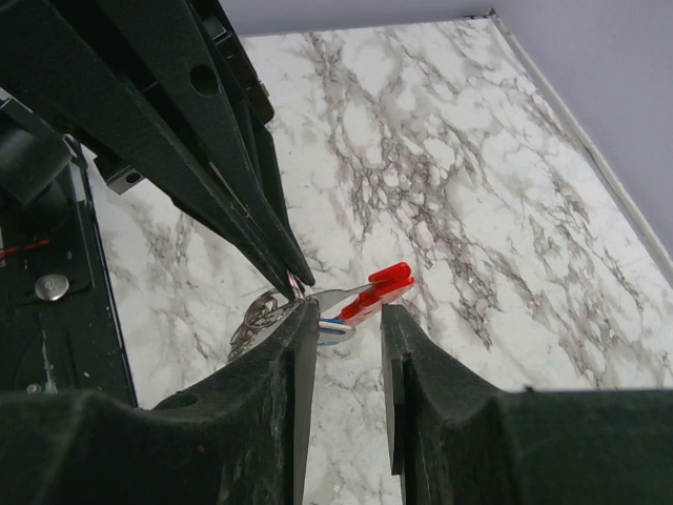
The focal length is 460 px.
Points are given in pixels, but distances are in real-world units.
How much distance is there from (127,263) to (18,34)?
16.50 inches

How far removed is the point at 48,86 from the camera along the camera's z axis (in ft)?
0.428

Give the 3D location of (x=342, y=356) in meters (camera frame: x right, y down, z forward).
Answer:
(0.007, 0.114, 0.502)

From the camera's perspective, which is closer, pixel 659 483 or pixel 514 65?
pixel 659 483

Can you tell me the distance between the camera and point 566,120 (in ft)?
2.437

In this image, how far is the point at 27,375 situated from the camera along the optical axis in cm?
44.3

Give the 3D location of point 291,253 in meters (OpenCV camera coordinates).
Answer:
(-0.016, 0.000, 0.170)

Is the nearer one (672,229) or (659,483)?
(659,483)

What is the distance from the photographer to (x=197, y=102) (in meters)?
0.147

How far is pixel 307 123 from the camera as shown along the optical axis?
63.8 centimetres

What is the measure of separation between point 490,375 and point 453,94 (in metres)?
0.443

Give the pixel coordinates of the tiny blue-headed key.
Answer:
[335,327]

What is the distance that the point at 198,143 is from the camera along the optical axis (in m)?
0.155

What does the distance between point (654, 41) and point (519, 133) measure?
214 millimetres

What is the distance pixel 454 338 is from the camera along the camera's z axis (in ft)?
1.748

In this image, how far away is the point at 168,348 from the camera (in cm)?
47.7

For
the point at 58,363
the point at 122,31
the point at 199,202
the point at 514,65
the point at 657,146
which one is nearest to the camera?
the point at 122,31

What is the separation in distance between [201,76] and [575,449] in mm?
149
